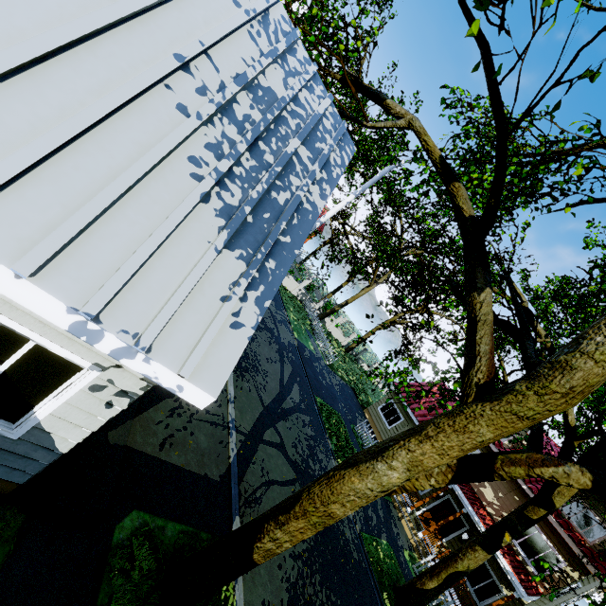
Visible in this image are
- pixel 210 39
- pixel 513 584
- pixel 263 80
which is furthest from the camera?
pixel 513 584

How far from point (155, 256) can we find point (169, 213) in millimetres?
444

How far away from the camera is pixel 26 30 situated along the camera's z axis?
2.17 metres

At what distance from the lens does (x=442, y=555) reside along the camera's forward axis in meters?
14.6

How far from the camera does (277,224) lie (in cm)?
382

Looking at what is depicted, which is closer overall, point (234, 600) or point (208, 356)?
point (208, 356)

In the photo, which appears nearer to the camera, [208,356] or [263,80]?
[208,356]

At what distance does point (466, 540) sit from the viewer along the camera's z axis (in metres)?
15.8

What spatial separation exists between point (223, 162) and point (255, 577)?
7.99m

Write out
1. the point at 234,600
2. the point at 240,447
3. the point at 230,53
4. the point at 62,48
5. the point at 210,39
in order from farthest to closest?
the point at 240,447, the point at 234,600, the point at 230,53, the point at 210,39, the point at 62,48

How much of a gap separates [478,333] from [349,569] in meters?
9.81

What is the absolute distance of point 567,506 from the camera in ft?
47.8

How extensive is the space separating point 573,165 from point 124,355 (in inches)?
341

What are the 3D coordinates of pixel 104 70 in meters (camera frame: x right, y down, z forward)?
(-1.65, -1.94, 2.53)

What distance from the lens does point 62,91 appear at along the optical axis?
2.30 metres

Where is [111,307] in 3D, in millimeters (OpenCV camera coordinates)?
(-1549, 34, 2447)

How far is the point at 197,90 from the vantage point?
3.16 m

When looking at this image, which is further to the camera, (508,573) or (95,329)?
(508,573)

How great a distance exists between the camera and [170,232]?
2850 mm

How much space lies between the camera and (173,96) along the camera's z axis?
9.71ft

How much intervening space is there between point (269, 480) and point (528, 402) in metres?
7.77

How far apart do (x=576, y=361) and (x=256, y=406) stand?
9.48 m

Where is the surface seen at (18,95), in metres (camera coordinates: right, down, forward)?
(-1.99, -1.45, 2.12)
